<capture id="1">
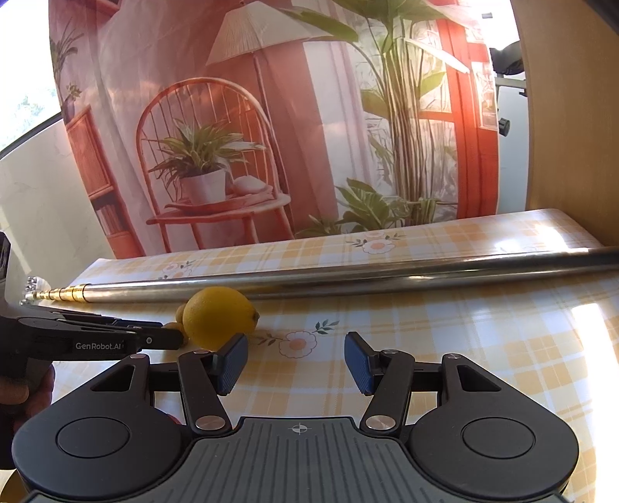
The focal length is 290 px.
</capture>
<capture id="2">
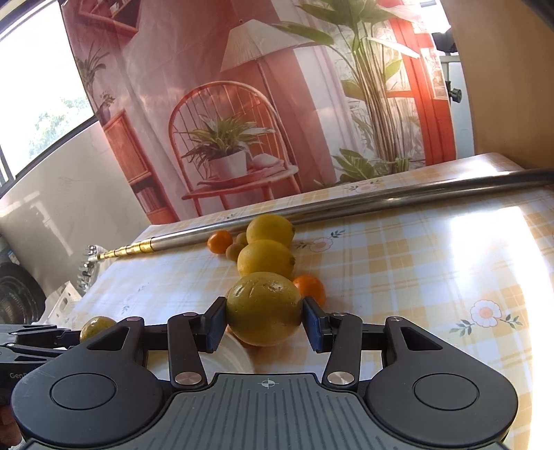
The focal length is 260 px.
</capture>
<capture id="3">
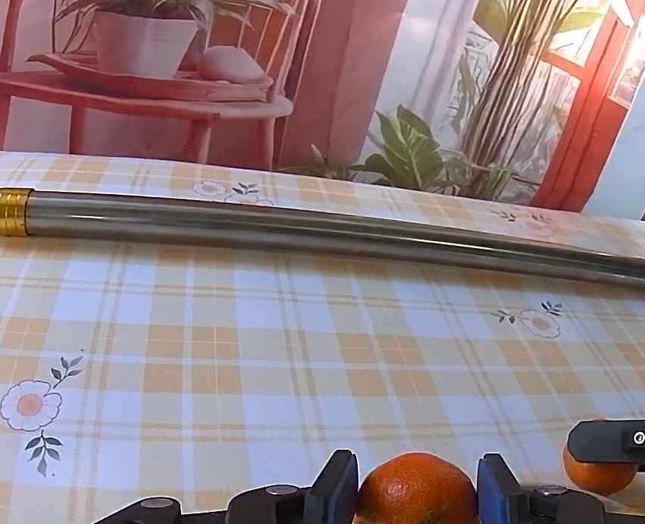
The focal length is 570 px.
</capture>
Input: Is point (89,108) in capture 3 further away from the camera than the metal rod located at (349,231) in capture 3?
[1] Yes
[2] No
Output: 1
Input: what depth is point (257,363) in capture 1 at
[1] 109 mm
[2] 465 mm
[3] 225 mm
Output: 3
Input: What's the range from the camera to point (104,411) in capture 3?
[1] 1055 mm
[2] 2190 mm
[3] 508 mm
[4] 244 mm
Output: 4
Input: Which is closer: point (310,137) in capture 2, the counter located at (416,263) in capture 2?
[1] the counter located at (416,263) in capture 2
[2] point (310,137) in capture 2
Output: 1
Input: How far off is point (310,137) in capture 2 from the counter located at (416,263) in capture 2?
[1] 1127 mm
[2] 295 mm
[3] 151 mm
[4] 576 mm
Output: 4
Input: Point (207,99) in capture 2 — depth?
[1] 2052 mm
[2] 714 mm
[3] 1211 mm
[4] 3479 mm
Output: 2
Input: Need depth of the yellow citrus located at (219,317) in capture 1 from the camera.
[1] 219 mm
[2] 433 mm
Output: 1
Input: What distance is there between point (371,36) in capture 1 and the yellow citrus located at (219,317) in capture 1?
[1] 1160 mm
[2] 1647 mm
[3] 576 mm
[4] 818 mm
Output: 3
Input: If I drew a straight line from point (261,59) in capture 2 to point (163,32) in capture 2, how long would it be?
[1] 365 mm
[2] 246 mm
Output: 1
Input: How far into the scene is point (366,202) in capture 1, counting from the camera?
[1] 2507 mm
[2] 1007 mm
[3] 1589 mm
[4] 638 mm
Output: 4
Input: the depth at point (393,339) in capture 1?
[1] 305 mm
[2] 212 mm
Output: 2
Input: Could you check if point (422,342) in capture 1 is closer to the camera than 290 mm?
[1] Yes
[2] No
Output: 1
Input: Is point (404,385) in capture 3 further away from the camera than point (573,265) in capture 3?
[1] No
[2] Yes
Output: 1
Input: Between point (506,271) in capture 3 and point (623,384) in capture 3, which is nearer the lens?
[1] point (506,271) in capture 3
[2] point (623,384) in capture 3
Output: 2
